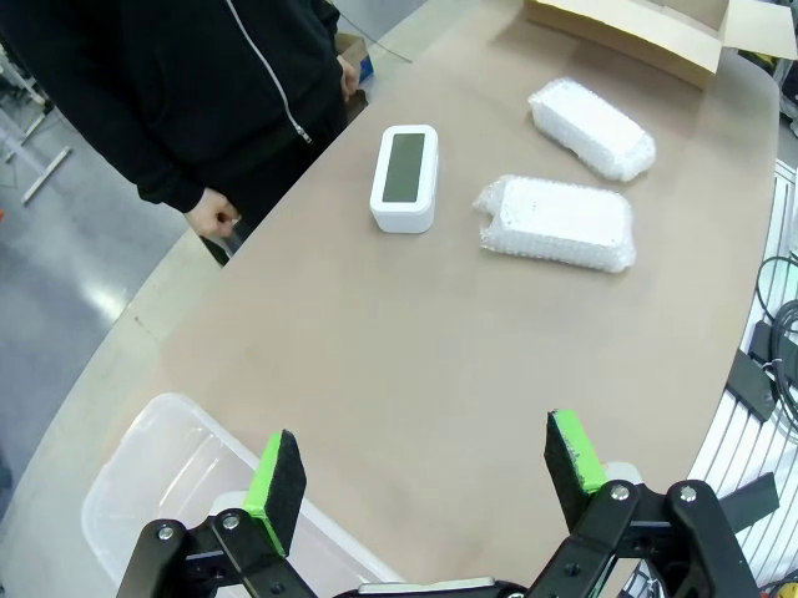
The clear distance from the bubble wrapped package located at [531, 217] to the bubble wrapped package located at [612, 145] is 1.8 inches.
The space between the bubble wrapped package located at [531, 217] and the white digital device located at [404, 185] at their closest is 1.9 inches.
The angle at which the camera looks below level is 65 deg.
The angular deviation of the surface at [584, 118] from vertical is 89 deg.
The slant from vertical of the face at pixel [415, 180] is 89 deg.
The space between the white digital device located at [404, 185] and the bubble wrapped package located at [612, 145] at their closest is 5.3 inches.
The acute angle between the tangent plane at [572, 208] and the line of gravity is 89 deg.
